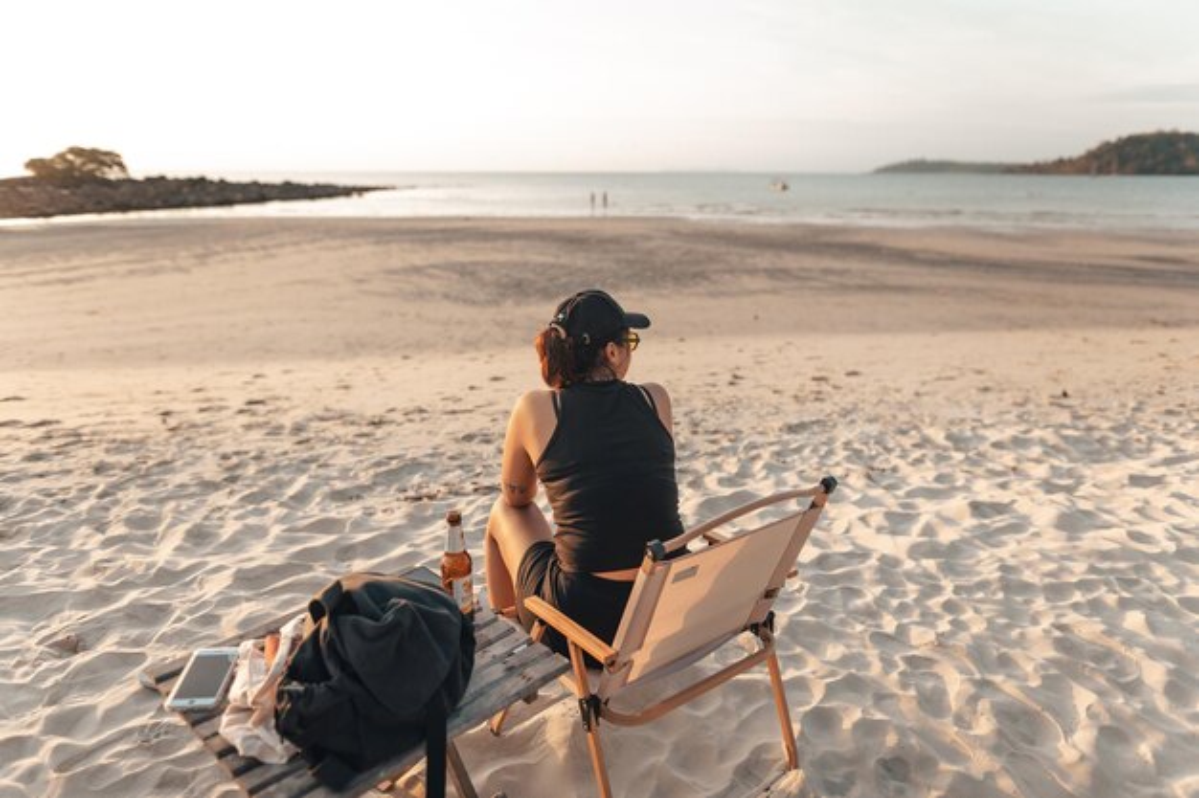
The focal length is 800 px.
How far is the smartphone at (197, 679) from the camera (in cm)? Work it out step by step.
Opposite edges: (166, 709), (238, 647)
Real size across the view ≈ 29.6 cm
Size in pixels = √((238 − 166)² + (709 − 647)²) = 95 px
Depth = focal length × real size / size in pixels = 800 × 29.6 / 95 = 249.3 cm
